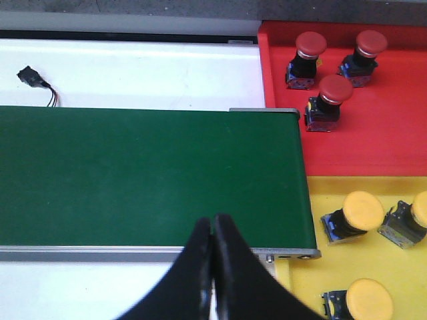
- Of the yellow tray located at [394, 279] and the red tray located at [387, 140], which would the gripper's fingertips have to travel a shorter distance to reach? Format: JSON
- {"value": "yellow tray"}
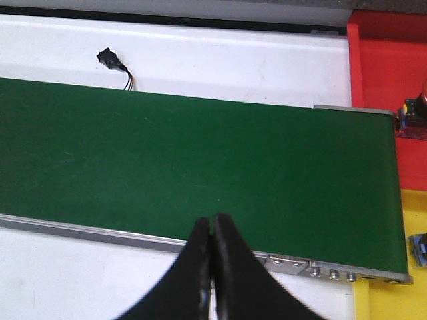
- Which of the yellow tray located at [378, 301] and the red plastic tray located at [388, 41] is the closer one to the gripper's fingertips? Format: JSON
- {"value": "yellow tray"}
